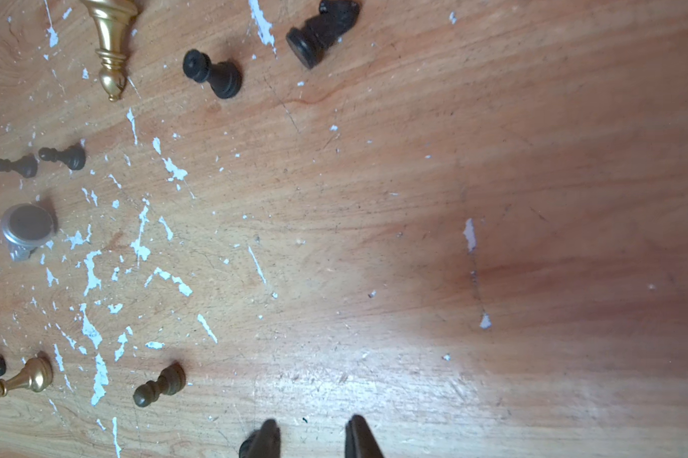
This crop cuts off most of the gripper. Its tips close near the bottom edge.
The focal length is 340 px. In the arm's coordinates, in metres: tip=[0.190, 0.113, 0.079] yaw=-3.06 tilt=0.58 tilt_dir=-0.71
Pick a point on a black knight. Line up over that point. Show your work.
Black knight: at (323, 29)
Where the gripper would land: (379, 351)
Offset right in the image ~ -0.024 m
Offset up in the image ~ 0.135 m
Image right, in the arm's axes = (cos(yaw), sin(yaw)) = (cos(-3.06), sin(-3.06)) = (-0.997, -0.082)
Image up, in the arm's axes = (-sin(yaw), cos(yaw)) = (0.082, -0.997)
Move = offset right * image right + offset up * image up = -0.024 * (-0.997, -0.082) + 0.135 * (0.082, -0.997) = (0.035, -0.133) m
New position = tip + move = (0.190, 0.113) + (0.035, -0.133) = (0.225, -0.020) m
Distance to move = sqrt(0.035**2 + (-0.133)**2) = 0.138 m
Lined up to begin with (within 0.02 m)? 0.138 >= 0.02, so no
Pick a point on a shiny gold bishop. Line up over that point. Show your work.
Shiny gold bishop: at (109, 34)
Where the gripper would land: (379, 351)
Offset right in the image ~ -0.156 m
Offset up in the image ~ 0.157 m
Image right, in the arm's axes = (cos(yaw), sin(yaw)) = (cos(-3.06), sin(-3.06)) = (-0.997, -0.082)
Image up, in the arm's axes = (-sin(yaw), cos(yaw)) = (0.082, -0.997)
Move = offset right * image right + offset up * image up = -0.156 * (-0.997, -0.082) + 0.157 * (0.082, -0.997) = (0.168, -0.144) m
New position = tip + move = (0.190, 0.113) + (0.168, -0.144) = (0.358, -0.031) m
Distance to move = sqrt(0.168**2 + (-0.144)**2) = 0.221 m
Lined up to begin with (within 0.02 m)? 0.221 >= 0.02, so no
